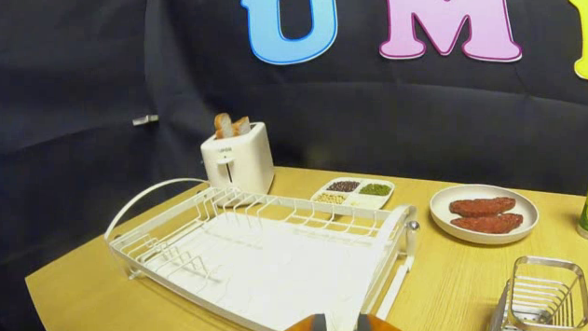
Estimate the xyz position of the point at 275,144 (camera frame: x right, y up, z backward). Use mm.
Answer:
(-57, 70, -904)

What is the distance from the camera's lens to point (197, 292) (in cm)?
36.9

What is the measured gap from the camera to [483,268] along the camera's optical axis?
32.7 centimetres

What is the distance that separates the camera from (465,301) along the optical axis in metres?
0.280

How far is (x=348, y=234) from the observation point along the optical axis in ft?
1.529

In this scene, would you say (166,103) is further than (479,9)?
Yes

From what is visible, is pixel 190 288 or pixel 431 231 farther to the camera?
pixel 431 231

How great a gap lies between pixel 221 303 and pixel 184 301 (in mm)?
63

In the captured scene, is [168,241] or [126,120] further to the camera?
[126,120]

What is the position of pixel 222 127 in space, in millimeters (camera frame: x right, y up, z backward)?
(-163, 100, -672)

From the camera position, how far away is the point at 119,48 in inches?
34.99

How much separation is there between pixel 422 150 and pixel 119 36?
1097mm

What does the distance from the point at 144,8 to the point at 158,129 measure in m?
0.560

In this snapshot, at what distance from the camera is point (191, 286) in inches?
15.13

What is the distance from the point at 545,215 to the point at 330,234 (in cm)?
40.7

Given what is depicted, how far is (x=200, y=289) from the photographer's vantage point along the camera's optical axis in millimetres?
375

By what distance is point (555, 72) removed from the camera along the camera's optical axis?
1.579 feet

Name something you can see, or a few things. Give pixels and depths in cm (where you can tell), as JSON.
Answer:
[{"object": "white toaster", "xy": [238, 159], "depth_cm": 61.2}, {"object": "white plate", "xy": [483, 231], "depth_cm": 38.9}, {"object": "white wire dish rack", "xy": [264, 256]}, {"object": "small metal wire basket", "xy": [538, 313]}]
